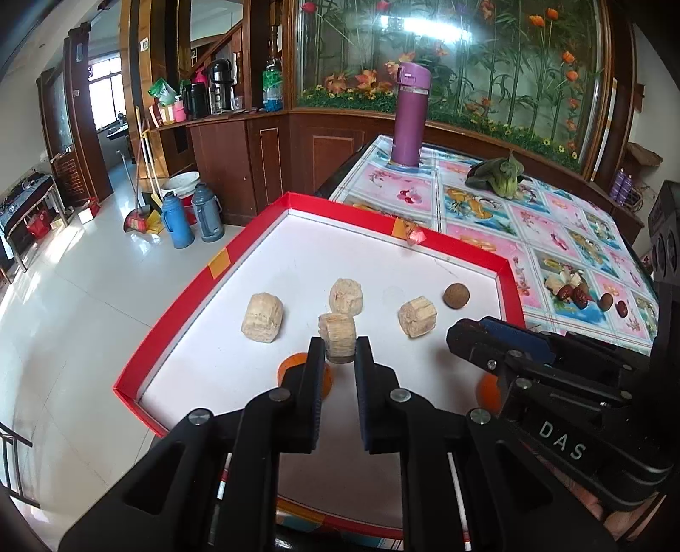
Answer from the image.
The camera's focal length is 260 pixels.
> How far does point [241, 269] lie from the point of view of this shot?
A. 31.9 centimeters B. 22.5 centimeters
B. 22.5 centimeters
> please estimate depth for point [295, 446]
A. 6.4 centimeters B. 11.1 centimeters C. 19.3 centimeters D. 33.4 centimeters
A. 6.4 centimeters
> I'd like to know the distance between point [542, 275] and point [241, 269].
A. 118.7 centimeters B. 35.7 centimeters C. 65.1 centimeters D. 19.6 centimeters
B. 35.7 centimeters
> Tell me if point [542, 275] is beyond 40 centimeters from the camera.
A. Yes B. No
B. No
